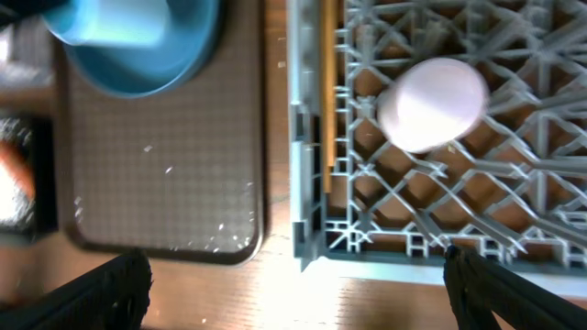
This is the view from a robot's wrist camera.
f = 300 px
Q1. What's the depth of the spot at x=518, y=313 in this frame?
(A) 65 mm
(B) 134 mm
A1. A

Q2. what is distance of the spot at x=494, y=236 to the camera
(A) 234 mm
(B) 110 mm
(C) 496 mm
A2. A

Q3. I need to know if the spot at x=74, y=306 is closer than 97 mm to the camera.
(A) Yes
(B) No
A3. A

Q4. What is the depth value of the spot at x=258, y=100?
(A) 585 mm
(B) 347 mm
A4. B

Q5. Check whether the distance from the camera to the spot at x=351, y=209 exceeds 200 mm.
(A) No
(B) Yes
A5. B

